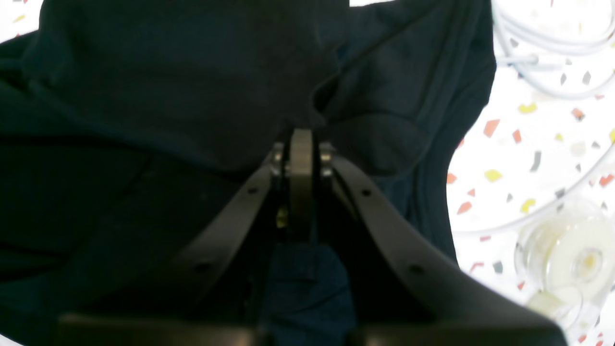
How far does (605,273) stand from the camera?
0.17 meters

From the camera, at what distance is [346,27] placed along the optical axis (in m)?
0.15

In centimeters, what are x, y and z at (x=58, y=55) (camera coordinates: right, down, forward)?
(-13.0, -6.1, 13.5)

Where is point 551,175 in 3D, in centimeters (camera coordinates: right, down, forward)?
(17.1, 0.1, 18.3)

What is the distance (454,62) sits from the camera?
145 mm

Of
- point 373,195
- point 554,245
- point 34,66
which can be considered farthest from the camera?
point 554,245

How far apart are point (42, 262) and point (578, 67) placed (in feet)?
1.20

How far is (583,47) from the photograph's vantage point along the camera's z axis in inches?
6.82

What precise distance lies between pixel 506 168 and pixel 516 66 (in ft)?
0.22

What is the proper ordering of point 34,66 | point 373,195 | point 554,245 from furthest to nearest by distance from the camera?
point 554,245
point 34,66
point 373,195

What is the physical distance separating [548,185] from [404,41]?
147 mm

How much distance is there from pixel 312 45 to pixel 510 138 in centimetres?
14.8

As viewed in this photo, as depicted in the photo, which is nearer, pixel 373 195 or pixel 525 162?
pixel 373 195

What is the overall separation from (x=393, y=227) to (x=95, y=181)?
167 millimetres

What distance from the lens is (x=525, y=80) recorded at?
0.17 meters

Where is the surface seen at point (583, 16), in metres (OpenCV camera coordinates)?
(0.183, -0.105, 0.171)

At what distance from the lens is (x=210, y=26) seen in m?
0.14

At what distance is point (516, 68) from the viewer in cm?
17.4

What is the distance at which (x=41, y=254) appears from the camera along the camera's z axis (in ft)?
0.51

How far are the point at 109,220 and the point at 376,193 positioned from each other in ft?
0.51

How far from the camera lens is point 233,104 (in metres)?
0.15

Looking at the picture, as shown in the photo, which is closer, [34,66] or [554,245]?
[34,66]
